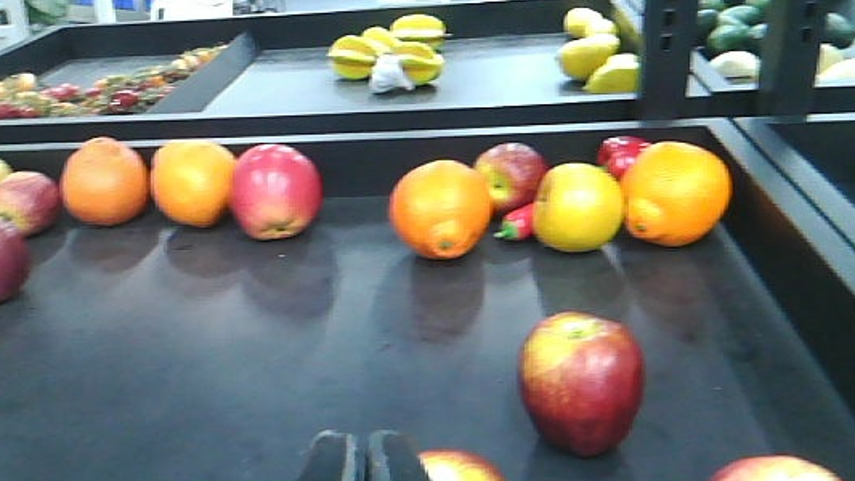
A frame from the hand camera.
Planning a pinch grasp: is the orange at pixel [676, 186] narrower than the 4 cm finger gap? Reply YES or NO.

NO

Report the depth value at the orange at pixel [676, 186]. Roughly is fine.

approximately 0.71 m

